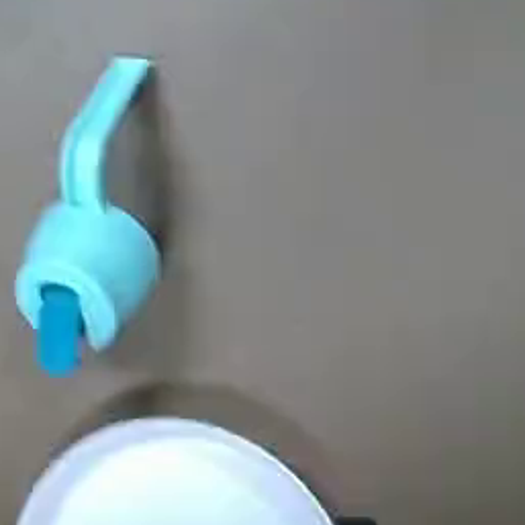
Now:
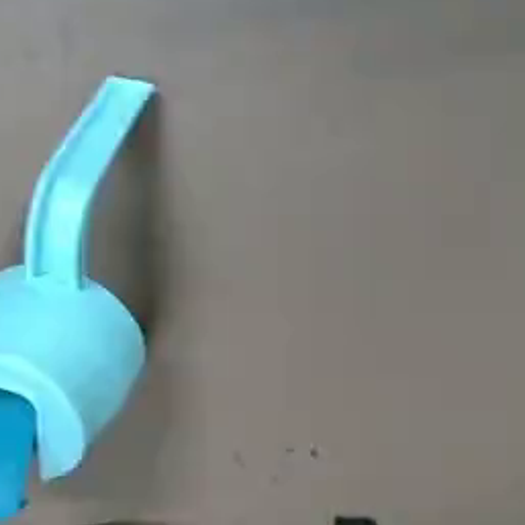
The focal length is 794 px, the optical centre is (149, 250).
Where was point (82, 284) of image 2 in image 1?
[106, 209]
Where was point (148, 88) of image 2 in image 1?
[145, 63]
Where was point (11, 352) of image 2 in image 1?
[59, 257]
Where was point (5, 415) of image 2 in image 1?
[59, 302]
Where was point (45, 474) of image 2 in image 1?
[94, 345]
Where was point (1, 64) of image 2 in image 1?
[39, 59]
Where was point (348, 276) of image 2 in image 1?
[308, 186]
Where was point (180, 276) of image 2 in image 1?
[185, 200]
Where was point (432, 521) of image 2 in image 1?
[386, 362]
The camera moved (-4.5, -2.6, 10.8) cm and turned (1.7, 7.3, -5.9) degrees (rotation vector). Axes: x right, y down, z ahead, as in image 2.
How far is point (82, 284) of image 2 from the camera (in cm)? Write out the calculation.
Same point in image 1: (106, 209)
Lens distortion: small
Without the rotation = (106, 209) rotated by (-1.7, -7.3, 5.9) degrees = (7, 223)
Disparity in x = 7 - 82 = -75 px
Pixels from centre = 7 - 149 = -142 px
Depth = (focal length * move right - pixels from centre * move ahead) / disparity = (794 * (-4.5) - (-142) * 10.8) / (-75) = (-3573 - (-1533.6)) / (-75) = -2039.4 / (-75) = 27.2 cm
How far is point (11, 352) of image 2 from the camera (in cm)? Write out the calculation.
Same point in image 1: (59, 257)
Lens distortion: small
Without the rotation = (59, 257) rotated by (-1.7, -7.3, 5.9) degrees = (-47, 266)
Disparity in y = 266 - 352 = -86 px
Pixels from centre = 266 - 250 = 16 px
Depth = (focal length * move down - pixels from centre * move ahead) / disparity = (794 * (-2.6) - 16 * 10.8) / (-86) = (-2064.4 - 172.8) / (-86) = -2237.2 / (-86) = 26.0 cm
